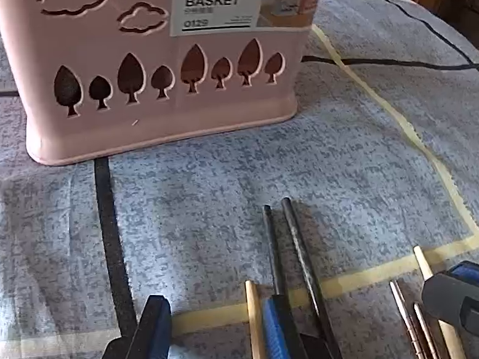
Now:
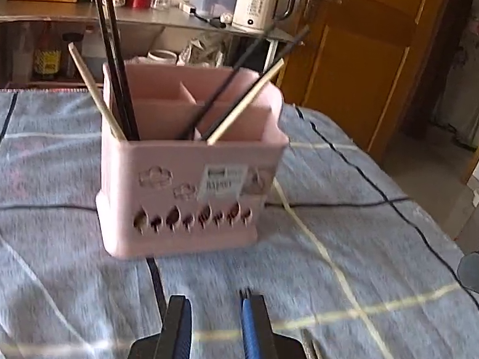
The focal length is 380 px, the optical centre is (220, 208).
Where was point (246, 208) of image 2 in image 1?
[273, 53]
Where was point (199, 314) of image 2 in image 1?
[188, 267]
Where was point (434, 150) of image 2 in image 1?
[472, 36]
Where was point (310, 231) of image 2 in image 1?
[382, 98]
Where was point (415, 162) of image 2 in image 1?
hidden
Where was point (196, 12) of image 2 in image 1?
out of view
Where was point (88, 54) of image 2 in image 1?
out of view
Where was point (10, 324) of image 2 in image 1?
out of view
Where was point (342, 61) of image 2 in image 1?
out of view
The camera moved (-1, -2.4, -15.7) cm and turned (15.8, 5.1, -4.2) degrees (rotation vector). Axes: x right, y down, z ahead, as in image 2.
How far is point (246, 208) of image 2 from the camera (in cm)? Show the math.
Same point in image 1: (273, 53)
Lens distortion: too large to triangulate
Depth by eye ≈ 34.1 cm
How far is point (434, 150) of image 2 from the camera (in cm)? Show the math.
Same point in image 1: (472, 36)
Lens distortion: too large to triangulate
Depth by eye ≈ 300.0 cm
